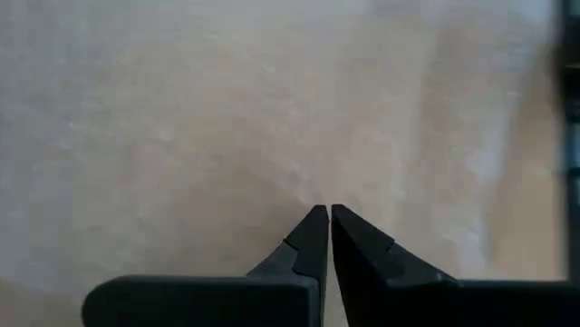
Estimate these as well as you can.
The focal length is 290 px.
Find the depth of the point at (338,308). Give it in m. 0.119
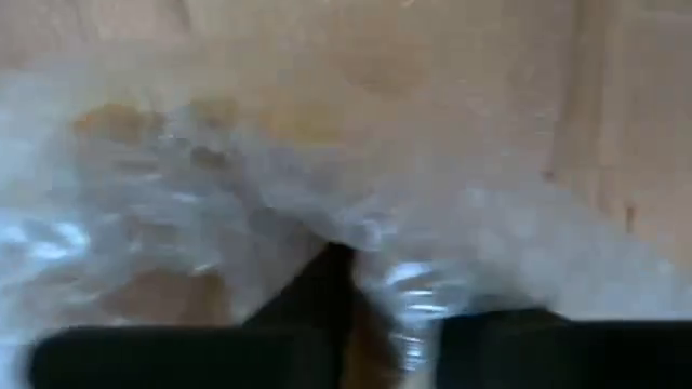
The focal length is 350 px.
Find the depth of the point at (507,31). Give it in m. 0.126
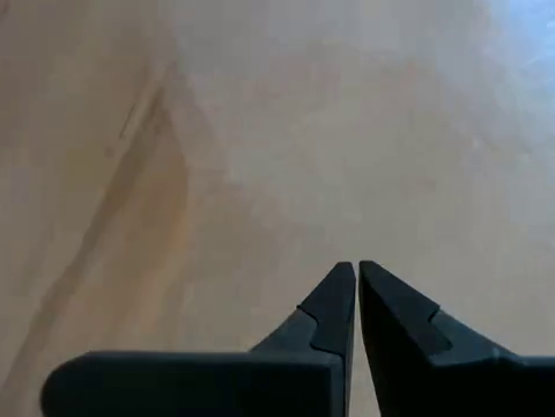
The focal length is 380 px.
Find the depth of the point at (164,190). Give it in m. 0.186
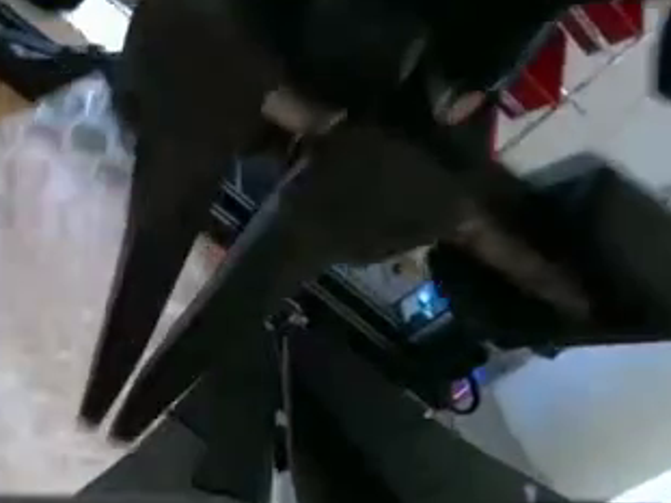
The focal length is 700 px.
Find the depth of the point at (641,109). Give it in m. 3.053
